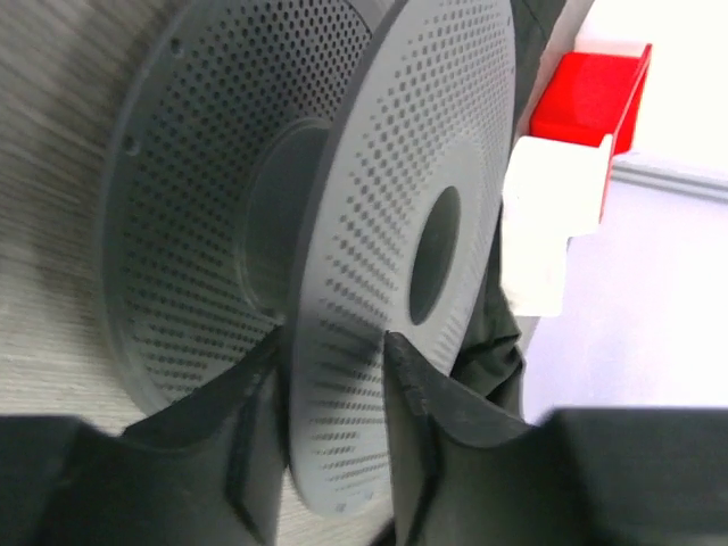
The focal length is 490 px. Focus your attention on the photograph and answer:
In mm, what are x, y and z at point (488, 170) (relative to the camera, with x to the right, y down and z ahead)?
(50, -42, 202)

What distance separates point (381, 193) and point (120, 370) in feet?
0.367

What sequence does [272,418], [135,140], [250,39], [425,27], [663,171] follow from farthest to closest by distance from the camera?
[663,171] → [250,39] → [135,140] → [425,27] → [272,418]

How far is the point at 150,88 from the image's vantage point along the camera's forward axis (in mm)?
142

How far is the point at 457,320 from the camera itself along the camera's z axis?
0.743 ft

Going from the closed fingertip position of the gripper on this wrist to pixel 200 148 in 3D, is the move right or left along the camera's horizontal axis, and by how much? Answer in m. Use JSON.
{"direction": "left", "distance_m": 0.046}

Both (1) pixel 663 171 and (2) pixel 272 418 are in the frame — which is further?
(1) pixel 663 171

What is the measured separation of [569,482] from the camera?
0.032 m

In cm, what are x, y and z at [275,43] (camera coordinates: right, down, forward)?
(-3.2, -8.2, 17.4)

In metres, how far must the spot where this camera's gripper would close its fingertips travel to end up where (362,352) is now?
0.012

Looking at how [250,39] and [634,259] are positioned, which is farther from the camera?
[634,259]

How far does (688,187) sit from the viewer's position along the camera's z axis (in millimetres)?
910

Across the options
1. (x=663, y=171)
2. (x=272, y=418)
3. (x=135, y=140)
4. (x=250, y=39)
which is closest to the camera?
(x=272, y=418)

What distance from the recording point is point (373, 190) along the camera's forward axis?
12.3 cm

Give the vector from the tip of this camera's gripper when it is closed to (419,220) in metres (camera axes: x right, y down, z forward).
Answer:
(0.025, -0.035, 0.004)

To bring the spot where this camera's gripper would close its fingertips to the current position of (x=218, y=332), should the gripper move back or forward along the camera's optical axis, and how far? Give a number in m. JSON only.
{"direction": "forward", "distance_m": 0.045}

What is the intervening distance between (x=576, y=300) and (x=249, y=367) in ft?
3.097

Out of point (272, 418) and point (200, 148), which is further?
point (200, 148)

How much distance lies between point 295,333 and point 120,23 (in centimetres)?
10.5

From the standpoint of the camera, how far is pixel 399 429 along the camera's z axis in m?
0.084

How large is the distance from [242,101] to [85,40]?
5.2 cm

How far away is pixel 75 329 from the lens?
0.155 m

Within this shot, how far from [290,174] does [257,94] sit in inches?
1.26

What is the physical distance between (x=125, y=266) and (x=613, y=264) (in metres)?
0.955

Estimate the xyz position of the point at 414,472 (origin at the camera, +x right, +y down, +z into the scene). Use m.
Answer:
(0.007, 0.028, 0.068)

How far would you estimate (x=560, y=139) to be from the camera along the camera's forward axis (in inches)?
19.13

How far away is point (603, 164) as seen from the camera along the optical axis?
1.540ft
